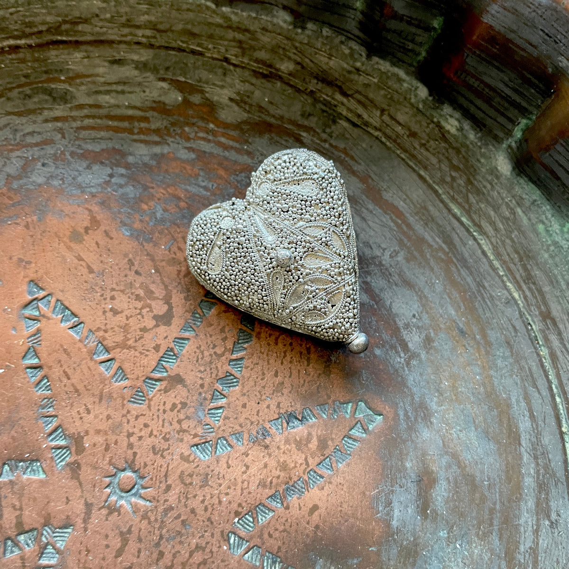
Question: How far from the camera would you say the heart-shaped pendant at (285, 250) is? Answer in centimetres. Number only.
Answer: 12.1

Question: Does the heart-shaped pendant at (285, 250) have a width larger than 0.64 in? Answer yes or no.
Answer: Yes

